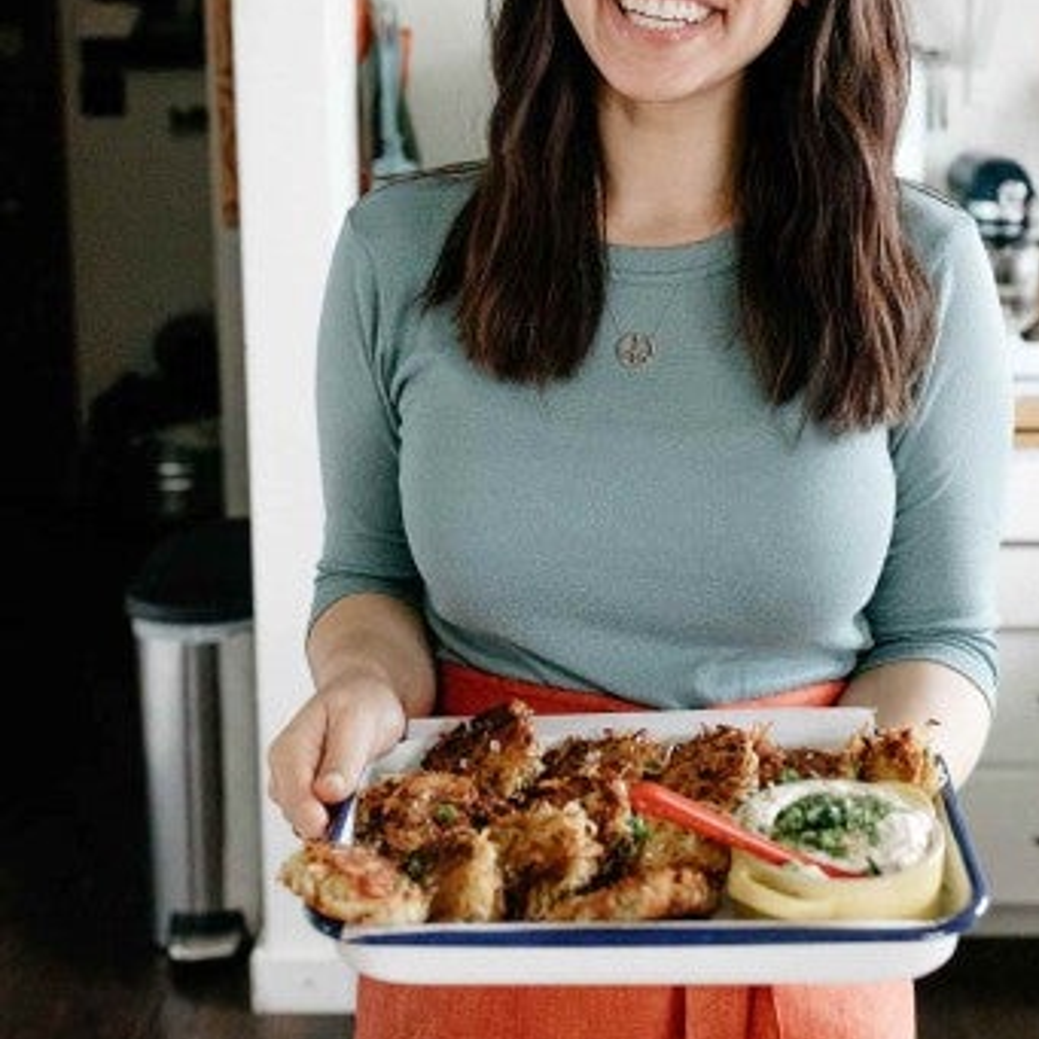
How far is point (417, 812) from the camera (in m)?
1.115
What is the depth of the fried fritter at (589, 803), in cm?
110.1
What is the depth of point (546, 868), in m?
1.055
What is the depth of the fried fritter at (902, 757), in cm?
113.1
